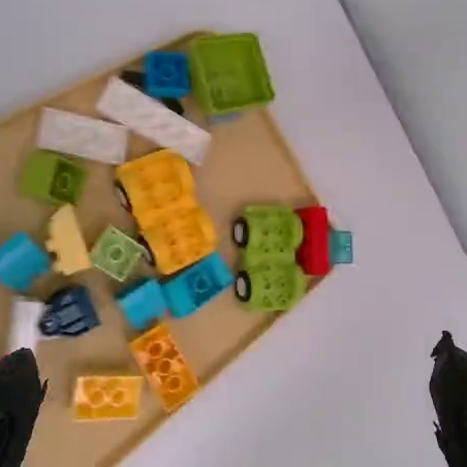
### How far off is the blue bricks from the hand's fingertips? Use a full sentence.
Measured at the fingertips, my distance to the blue bricks is 0.250 m.

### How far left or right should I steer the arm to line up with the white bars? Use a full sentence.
For the fingers to line up with the white bars, the hand should shift 0.071 m left.

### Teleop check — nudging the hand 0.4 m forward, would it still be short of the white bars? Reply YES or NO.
NO.

